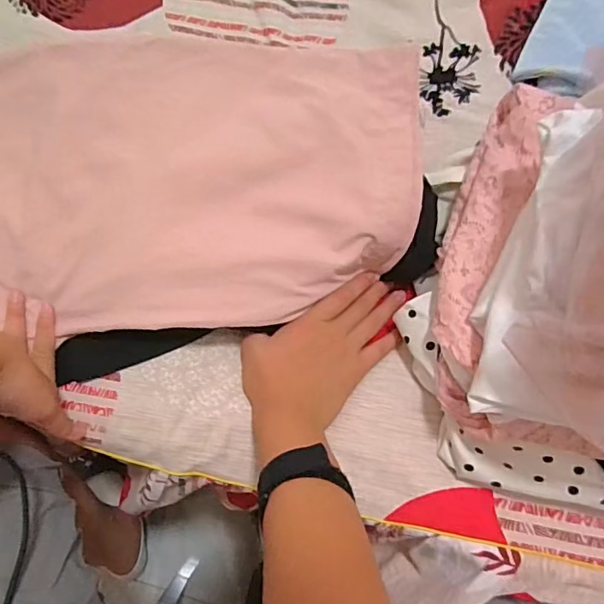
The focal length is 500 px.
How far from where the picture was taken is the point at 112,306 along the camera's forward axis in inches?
17.16

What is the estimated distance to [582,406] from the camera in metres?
0.326

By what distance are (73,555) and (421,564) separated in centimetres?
34.5

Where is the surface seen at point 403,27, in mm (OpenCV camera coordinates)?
(110, -311, 632)

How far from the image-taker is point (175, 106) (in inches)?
18.11

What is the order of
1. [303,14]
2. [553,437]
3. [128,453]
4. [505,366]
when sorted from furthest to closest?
[303,14] → [128,453] → [553,437] → [505,366]

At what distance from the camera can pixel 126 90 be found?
18.07 inches

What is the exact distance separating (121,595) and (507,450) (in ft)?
2.296

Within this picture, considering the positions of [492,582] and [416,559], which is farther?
[416,559]

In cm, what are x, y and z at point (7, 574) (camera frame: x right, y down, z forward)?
(-23.9, 22.1, 36.1)

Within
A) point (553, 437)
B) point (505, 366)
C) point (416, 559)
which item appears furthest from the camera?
point (416, 559)

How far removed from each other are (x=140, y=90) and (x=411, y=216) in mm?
267

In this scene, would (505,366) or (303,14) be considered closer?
(505,366)

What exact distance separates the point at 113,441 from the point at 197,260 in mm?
193

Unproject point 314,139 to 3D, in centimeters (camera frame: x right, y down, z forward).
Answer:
(0.7, -14.1, 46.4)

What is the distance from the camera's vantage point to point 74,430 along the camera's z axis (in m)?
0.443

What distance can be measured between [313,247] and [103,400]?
9.56 inches

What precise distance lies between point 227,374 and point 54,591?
24.3cm

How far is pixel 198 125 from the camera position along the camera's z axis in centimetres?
46.0

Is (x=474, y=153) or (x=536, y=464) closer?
(x=536, y=464)

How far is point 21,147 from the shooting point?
46.9 cm

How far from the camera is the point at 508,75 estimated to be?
61.7 cm

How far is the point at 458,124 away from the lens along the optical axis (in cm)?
57.3
